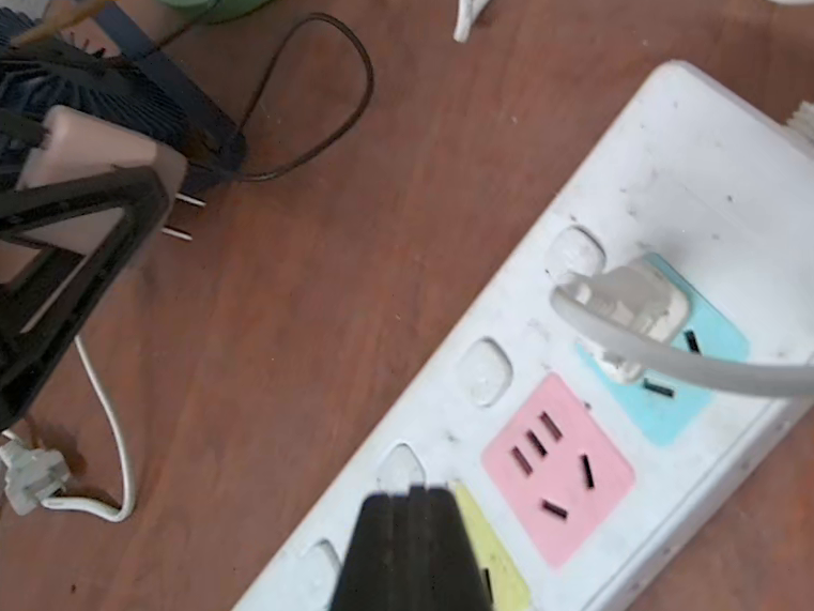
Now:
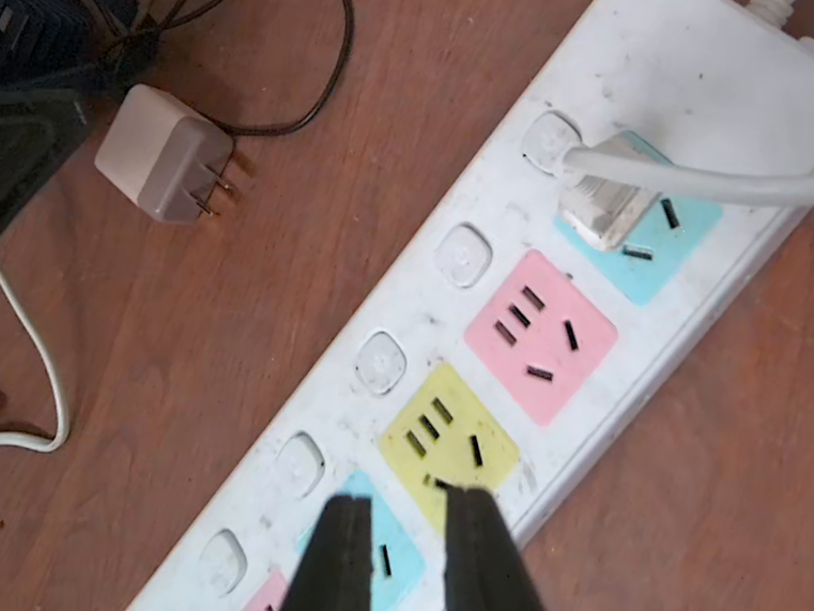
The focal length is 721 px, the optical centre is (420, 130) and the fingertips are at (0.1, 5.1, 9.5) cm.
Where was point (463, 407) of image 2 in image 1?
[477, 536]
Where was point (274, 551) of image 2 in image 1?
out of view
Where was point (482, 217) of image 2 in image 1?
[504, 333]
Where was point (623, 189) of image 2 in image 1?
[642, 318]
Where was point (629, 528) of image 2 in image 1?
out of view
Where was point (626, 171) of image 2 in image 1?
[645, 302]
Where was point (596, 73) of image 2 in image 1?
[621, 188]
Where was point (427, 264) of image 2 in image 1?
[448, 378]
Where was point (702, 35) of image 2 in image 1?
[733, 155]
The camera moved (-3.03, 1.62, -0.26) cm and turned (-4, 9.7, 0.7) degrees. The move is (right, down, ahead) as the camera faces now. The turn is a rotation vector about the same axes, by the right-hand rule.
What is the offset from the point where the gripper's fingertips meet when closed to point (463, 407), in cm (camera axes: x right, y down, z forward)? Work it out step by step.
Match in image 1: (477, 536)
Lens distortion: small
Corrected for the turn = (477, 536) rotated by (4, -9.7, -0.7) degrees = (359, 472)
Parallax in x = 359 - 463 = -104 px
Pixels from centre = 359 - 420 = -61 px
Depth = (focal length * move right - pixels from centre * move ahead) / parallax = (721 * (-3.03) - (-61) * (-0.26)) / (-104) = (-2184.63 - 15.86) / (-104) = -2200.49 / (-104) = 21.2 cm
Right of the camera ≈ 1.3 cm
Down from the camera ≈ 7.6 cm
Offset = (right, down, depth) - fingertips = (1.3, 7.6, 21.2) - (0.1, 5.1, 9.5) = (1.2, 2.5, 11.7) cm
Would closing now pinch that exact spot? no
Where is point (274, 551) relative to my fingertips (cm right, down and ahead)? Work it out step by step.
Match in image 1: out of view, so can't triangulate
Estimated depth ≈ 23.4 cm
Right of the camera ≈ -4.7 cm
Down from the camera ≈ 12.7 cm
Offset = (right, down, depth) - fingertips = (-4.7, 12.7, 23.4) - (0.1, 5.1, 9.5) = (-4.8, 7.6, 13.9) cm
Would closing now pinch that exact spot? no
